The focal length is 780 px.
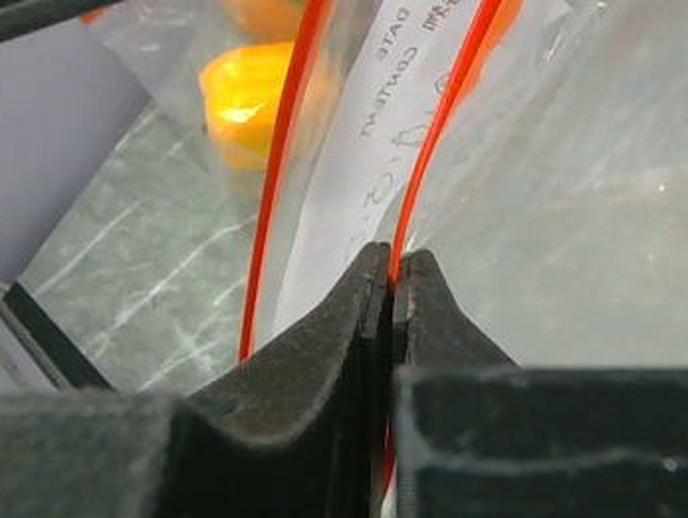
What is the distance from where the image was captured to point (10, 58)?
575 mm

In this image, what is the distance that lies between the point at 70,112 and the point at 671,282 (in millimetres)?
469

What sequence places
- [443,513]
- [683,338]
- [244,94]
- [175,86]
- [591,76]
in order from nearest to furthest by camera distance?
1. [443,513]
2. [683,338]
3. [591,76]
4. [244,94]
5. [175,86]

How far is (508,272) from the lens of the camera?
1.308 ft

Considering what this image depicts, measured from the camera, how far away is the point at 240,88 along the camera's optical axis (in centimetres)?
45.6

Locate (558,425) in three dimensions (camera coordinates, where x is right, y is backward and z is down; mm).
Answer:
(9, -33, 7)

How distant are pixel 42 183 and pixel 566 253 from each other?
16.96 inches

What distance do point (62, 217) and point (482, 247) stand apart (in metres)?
0.389

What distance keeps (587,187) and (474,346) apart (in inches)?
12.67

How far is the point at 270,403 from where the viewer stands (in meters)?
0.078

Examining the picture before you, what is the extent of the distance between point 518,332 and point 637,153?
0.110m

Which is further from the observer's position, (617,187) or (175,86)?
(175,86)

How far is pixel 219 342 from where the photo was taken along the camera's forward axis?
486 mm

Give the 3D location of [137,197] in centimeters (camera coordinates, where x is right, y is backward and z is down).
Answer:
(-14.8, -58.0, -4.6)

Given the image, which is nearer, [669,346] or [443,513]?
[443,513]

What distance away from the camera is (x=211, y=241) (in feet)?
1.719

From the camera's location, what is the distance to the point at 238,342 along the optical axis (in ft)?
1.550

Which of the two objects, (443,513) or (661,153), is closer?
(443,513)

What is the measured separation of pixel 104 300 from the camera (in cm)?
55.6

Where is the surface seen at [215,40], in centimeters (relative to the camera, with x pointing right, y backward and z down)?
(-10.0, -60.7, -17.0)

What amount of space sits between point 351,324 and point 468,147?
35.5cm

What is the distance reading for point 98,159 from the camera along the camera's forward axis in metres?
0.655

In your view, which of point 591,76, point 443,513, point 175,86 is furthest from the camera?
point 175,86
